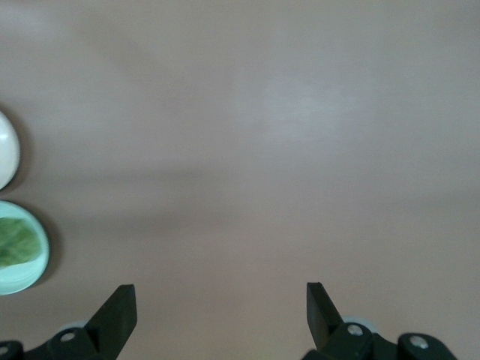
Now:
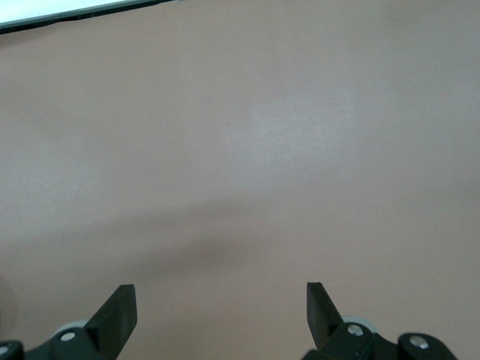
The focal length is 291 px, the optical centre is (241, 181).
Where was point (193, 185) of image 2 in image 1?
[267, 149]
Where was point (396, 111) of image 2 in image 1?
[468, 107]
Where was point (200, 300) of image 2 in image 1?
[256, 256]
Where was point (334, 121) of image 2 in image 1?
[410, 108]
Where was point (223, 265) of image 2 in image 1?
[282, 227]
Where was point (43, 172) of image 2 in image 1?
[119, 114]
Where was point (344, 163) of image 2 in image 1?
[410, 150]
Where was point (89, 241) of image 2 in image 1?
[157, 189]
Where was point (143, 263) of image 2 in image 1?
[207, 216]
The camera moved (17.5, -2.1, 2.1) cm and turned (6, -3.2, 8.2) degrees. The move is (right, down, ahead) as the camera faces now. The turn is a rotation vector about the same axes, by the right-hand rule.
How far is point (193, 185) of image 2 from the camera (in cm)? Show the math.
Match in image 1: (267, 149)
Lens distortion: small
Without the rotation = (267, 149) rotated by (-6, 3.2, -8.2) degrees = (281, 175)
Shift in x = 281 − 193 = 88 px
Pixels from centre = 281 − 241 = 40 px
Depth = (focal length × move right − pixels from centre × move ahead) ÷ shift = (291 × 17.5 − 40 × 2.1) ÷ 88 = (5092.5 − 84) ÷ 88 = 5008.5 ÷ 88 = 56.9 cm
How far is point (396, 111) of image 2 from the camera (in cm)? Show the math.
Match in image 1: (468, 107)
Lens distortion: small
Without the rotation = (468, 107) rotated by (-6, 3.2, -8.2) degrees = (477, 103)
Shift in x = 477 − 396 = 81 px
Pixels from centre = 477 − 241 = 236 px
Depth = (focal length × move right − pixels from centre × move ahead) ÷ shift = (291 × 17.5 − 236 × 2.1) ÷ 81 = (5092.5 − 495.6) ÷ 81 = 4596.9 ÷ 81 = 56.8 cm
